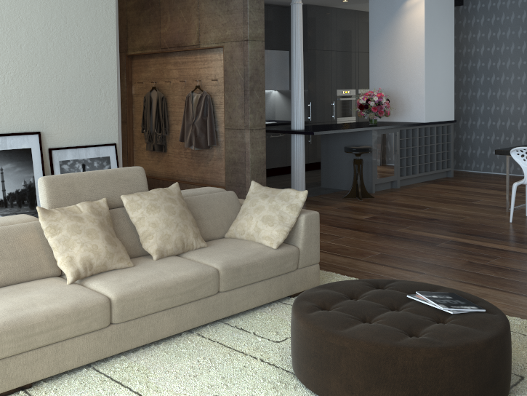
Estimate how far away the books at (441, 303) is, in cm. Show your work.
Opposite edges: (407, 296), (483, 311)
Physical span ≈ 39.6 cm
Span in pixels = √((483 - 407)² + (311 - 296)²) = 77 px
Focal length ≈ 640 px
Distance from the camera = focal length × physical span / span in pixels = 640 × 39.6 / 77 = 329.1 cm
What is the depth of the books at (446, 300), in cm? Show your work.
Opposite edges: (415, 294), (485, 309)
Physical span ≈ 36.1 cm
Span in pixels = √((485 - 415)² + (309 - 294)²) = 72 px
Distance from the camera = focal length × physical span / span in pixels = 640 × 36.1 / 72 = 320.9 cm
